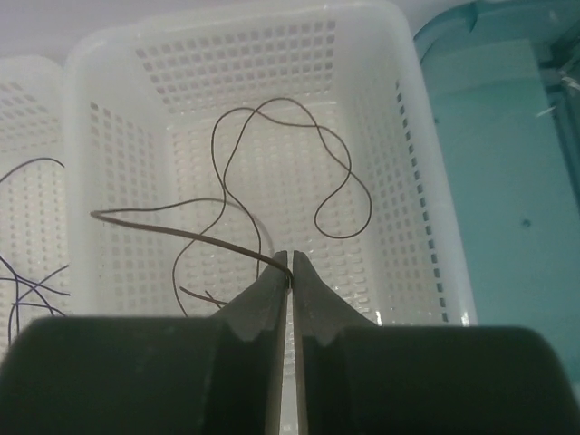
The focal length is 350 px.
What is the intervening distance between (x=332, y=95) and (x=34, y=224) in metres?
0.33

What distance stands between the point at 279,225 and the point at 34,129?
0.26 metres

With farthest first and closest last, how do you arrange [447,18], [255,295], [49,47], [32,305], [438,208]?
1. [49,47]
2. [32,305]
3. [447,18]
4. [438,208]
5. [255,295]

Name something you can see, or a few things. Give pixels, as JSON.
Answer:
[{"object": "dark cable", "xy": [181, 232]}]

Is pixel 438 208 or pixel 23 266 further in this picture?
pixel 23 266

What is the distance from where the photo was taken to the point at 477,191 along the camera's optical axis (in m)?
0.35

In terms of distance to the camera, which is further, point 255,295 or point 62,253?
point 62,253

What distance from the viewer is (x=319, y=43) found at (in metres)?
0.30

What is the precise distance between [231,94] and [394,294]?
0.24 m

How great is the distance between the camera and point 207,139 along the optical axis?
36.0 cm

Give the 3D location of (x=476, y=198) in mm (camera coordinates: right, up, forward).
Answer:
(185, 23, 350)

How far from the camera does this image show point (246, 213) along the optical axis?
34.7 cm

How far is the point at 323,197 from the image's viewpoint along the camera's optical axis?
0.35 metres

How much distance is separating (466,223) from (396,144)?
125 mm

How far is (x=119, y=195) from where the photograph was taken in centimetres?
28.7

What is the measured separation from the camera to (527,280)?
336 mm

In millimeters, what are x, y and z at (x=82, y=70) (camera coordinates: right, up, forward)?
(-161, 117, 270)

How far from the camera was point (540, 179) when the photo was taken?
351 millimetres
